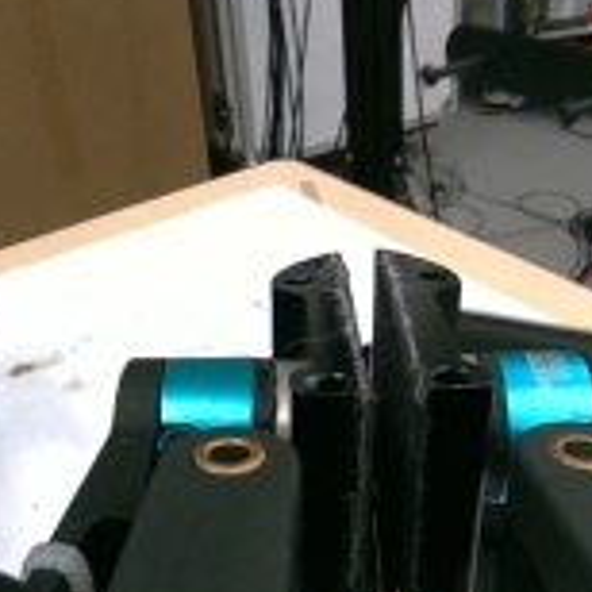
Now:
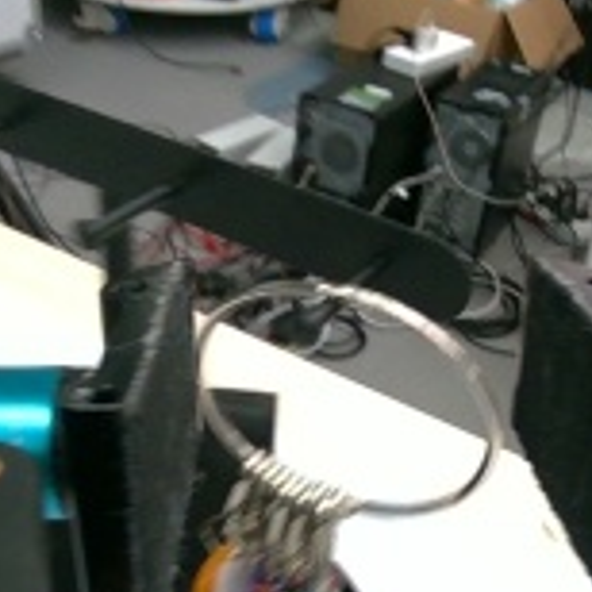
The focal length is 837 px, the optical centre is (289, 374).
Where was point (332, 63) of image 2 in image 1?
out of view
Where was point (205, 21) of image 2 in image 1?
out of view
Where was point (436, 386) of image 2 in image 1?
out of view
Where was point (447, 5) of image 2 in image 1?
out of view
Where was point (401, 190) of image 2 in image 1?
out of view
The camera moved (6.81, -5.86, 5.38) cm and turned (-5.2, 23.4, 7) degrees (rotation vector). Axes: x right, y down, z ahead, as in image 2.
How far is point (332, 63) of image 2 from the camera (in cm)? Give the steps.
Match in image 1: out of view, so can't triangulate
Depth ≈ 264.7 cm
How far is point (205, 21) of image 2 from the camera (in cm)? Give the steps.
Match in image 1: out of view, so can't triangulate
Depth ≈ 287.6 cm
